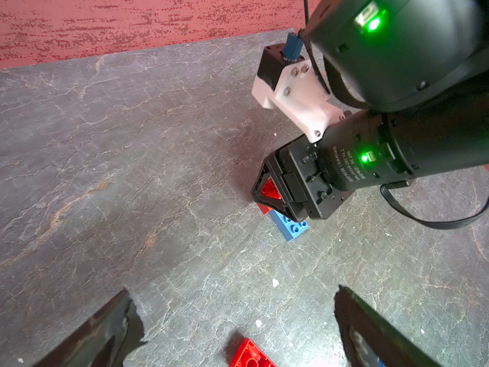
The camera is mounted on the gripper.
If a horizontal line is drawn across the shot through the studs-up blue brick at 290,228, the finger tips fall below it.
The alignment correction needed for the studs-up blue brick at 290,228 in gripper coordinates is 3.1 inches right and 3.8 inches down.
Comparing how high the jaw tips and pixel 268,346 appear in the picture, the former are higher.
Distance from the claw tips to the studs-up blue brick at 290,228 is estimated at 8.3 inches.
